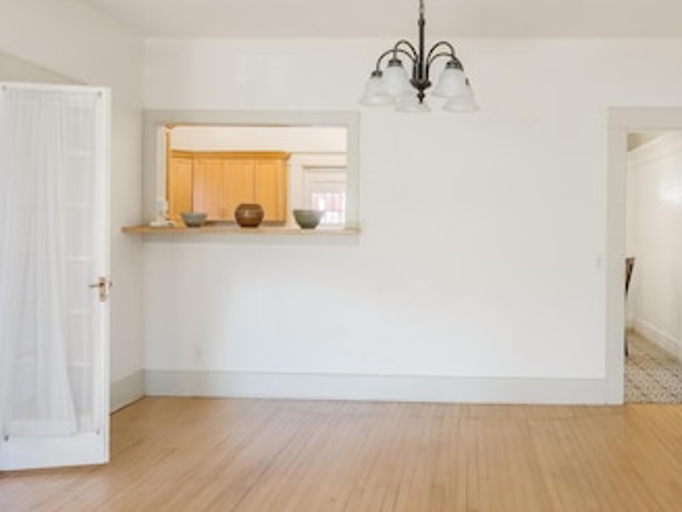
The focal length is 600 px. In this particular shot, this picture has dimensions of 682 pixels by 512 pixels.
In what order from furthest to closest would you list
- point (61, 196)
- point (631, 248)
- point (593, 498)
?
point (631, 248), point (61, 196), point (593, 498)

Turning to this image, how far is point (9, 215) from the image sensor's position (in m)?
3.59

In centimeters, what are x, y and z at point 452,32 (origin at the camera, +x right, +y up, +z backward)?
(81, 161, -415)

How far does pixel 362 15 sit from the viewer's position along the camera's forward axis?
13.0 feet

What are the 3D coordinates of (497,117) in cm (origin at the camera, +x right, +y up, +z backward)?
(118, 104, -428)

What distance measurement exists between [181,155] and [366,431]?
194 inches

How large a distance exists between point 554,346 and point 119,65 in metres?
3.76

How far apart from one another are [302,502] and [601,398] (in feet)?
7.94

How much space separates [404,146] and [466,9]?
1.13 metres

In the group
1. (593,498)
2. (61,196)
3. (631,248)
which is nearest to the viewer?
(593,498)

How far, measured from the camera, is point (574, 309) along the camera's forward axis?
13.9ft

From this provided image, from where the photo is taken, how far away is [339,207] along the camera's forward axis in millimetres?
7733

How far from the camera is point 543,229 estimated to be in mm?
4260

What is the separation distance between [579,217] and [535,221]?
32 centimetres

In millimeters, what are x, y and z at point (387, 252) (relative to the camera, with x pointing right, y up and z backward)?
(383, 29, -4543)

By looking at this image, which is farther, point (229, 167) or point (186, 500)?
point (229, 167)

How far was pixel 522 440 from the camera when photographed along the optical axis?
12.0ft

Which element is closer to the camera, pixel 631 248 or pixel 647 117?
pixel 647 117

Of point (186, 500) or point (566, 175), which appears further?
point (566, 175)

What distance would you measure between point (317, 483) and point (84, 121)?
236cm

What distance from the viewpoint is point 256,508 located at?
3000 millimetres

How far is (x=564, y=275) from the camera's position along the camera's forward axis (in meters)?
4.24

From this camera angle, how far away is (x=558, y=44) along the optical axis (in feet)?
13.7
